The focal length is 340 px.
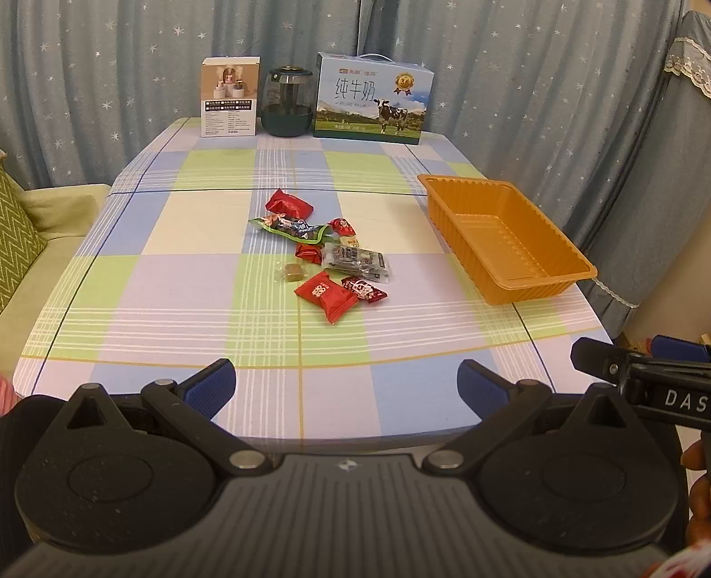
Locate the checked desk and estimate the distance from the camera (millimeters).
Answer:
(174, 283), 373 millimeters

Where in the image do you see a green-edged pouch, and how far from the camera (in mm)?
(290, 228), 442 mm

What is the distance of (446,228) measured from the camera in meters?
0.499

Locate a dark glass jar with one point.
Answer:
(288, 101)

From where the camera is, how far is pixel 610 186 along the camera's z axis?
1.143m

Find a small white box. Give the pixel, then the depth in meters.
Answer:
[230, 98], 0.641 meters

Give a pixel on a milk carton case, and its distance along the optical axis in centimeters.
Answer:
(373, 100), 71.4 centimeters

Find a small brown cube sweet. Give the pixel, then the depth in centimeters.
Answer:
(292, 270), 40.9 centimeters

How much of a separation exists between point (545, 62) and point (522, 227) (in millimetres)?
823

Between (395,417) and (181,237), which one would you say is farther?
(181,237)

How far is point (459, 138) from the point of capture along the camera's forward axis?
1029 millimetres

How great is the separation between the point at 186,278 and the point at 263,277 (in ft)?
0.323

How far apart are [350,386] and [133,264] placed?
0.321 m

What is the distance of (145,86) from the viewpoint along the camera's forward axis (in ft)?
2.394

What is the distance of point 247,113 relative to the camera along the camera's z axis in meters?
0.679

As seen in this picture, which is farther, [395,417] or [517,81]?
[517,81]

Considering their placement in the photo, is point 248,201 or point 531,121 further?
point 531,121

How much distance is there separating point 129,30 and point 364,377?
3.532 feet

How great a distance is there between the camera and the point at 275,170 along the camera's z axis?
1.971ft

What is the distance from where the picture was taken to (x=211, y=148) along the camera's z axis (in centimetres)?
64.6

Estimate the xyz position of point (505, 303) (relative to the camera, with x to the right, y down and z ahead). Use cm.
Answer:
(20.4, 2.0, 43.0)

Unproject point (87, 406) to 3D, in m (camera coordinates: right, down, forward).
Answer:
(-0.073, 0.033, 0.067)

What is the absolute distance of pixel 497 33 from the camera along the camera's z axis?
2.477 ft
